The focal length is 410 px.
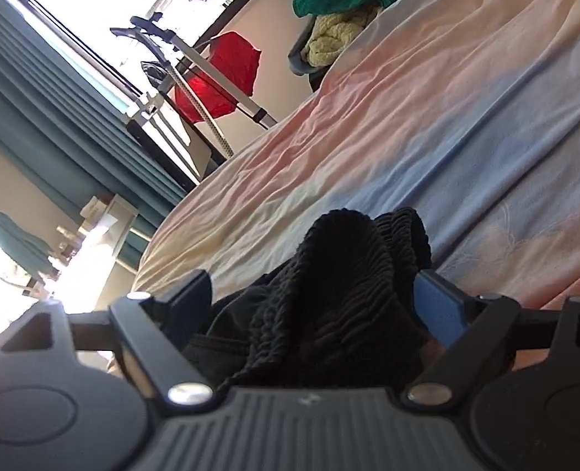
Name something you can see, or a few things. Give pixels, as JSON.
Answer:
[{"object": "black garment", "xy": [338, 278]}]

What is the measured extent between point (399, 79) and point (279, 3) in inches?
58.33

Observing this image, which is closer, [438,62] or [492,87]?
[492,87]

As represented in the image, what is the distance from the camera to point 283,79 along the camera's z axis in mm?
1884

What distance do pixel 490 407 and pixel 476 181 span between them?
30.0 centimetres

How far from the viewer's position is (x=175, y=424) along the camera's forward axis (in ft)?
0.18

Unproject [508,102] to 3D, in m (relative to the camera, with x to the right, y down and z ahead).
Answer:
(0.207, -0.121, 0.333)

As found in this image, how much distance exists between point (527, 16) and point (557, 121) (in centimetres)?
21.5

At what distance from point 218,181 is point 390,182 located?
483 mm

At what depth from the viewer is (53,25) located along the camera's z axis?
1806 mm

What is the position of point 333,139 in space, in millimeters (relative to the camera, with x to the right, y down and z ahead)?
(63, -140, 588)

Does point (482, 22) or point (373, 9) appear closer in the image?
point (482, 22)

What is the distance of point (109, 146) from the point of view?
2.04 meters

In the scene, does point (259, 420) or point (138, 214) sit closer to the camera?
point (259, 420)

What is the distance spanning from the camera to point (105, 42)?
1.97m

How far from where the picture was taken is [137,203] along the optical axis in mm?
2241

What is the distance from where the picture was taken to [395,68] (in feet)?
1.87

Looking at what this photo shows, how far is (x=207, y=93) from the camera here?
155.4 cm
